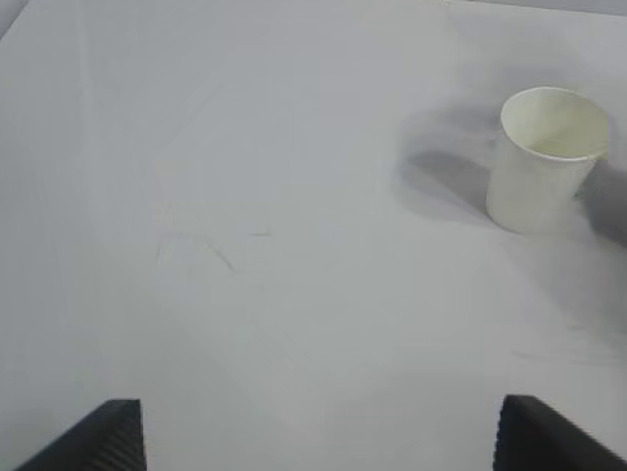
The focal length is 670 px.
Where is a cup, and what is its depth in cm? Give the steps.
Position in the image: (552, 143)
Edges: (537, 230), (561, 89)
Apparent span = √((561 - 537)² + (230 - 89)²) = 143 px
Physical span ≈ 9.5 cm
Distance from the camera = focal length · physical span / apparent span = 670 · 9.5 / 143 = 44.5 cm
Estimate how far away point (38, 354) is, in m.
0.410
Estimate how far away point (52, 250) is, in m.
0.457
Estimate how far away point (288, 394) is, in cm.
39.9
